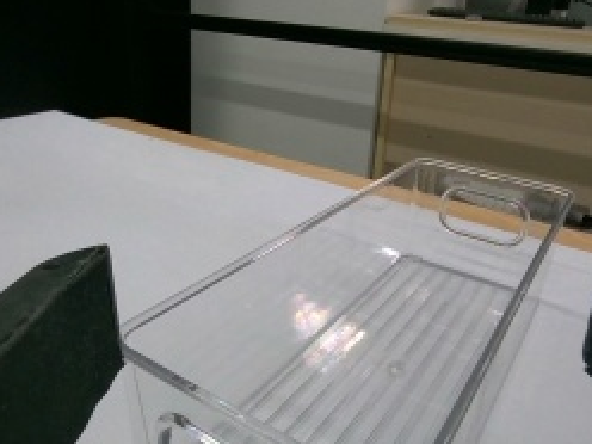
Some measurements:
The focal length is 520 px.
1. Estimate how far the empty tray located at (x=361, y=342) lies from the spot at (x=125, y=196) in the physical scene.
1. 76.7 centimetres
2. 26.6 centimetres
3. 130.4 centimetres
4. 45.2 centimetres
2
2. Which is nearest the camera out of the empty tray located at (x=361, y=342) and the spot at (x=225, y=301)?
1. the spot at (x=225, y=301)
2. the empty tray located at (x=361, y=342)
1
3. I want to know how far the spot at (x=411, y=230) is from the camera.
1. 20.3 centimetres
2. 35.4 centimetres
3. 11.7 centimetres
2
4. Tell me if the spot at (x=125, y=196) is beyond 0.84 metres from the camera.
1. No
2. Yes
1
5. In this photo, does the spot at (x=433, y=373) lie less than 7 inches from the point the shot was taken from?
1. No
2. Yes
1
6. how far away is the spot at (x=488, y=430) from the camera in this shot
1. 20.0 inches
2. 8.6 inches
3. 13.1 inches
2
